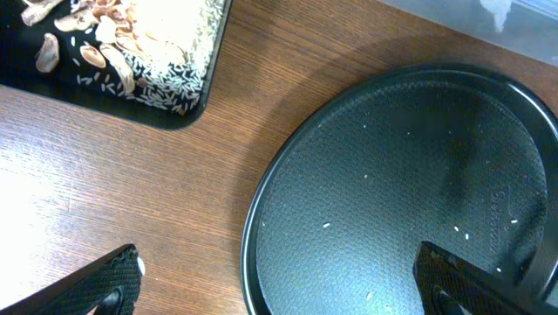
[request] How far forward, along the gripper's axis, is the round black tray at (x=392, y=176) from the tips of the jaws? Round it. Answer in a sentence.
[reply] Along the gripper's pointing direction, the round black tray at (x=392, y=176) lies ahead of the fingertips by 0.17 meters.
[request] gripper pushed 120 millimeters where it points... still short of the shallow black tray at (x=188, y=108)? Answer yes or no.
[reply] Yes
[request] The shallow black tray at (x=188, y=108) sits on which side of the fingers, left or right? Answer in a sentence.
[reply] Relative to the gripper, the shallow black tray at (x=188, y=108) is on the left.
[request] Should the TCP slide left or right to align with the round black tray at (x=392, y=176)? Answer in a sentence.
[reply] Relative to my fingers, the round black tray at (x=392, y=176) is on my right.
